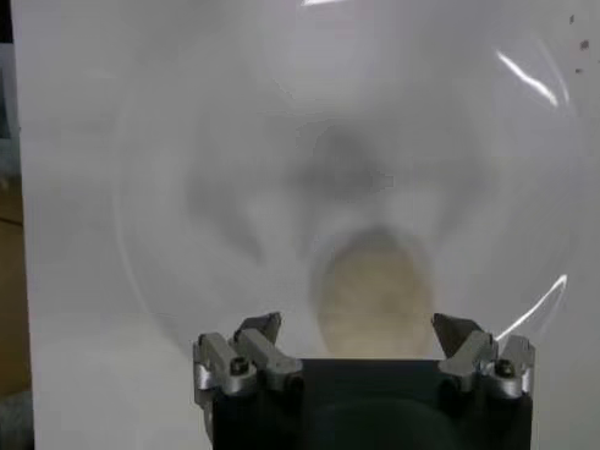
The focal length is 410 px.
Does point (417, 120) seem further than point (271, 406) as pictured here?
Yes

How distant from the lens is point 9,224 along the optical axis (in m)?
0.990

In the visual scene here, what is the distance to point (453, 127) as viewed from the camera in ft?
0.942

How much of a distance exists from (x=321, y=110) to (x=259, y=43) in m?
0.060

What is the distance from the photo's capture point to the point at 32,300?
0.277 m

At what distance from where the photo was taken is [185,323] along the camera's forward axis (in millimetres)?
282

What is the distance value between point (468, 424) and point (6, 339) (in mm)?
1161

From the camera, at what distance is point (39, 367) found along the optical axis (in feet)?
0.911

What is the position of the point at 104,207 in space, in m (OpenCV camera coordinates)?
(-0.128, -0.012, 0.280)

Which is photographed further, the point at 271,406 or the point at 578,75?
the point at 578,75

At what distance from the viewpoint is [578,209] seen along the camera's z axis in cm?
28.9

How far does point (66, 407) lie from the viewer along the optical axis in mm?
279

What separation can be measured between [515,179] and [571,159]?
0.046 metres

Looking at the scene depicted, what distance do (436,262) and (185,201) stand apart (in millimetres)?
182

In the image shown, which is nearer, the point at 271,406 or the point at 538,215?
the point at 271,406

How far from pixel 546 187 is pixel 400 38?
6.08 inches

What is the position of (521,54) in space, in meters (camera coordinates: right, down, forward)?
(0.159, -0.123, 0.277)

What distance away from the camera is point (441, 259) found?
29.0cm

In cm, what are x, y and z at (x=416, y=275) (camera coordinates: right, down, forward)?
(8.5, 3.7, 28.8)

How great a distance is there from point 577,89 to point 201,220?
297 mm

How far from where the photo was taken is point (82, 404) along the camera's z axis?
279 millimetres
